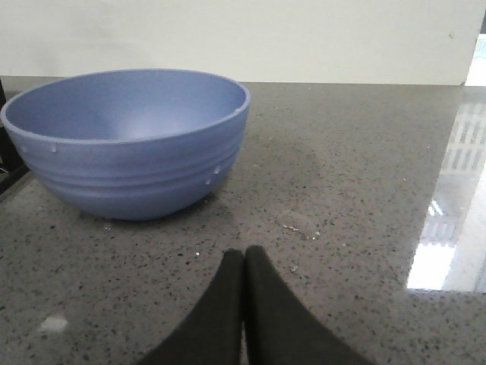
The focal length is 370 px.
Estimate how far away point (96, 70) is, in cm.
55.8
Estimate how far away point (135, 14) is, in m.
0.517
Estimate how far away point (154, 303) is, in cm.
18.5
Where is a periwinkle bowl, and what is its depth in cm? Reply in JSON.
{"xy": [132, 144], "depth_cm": 17.4}
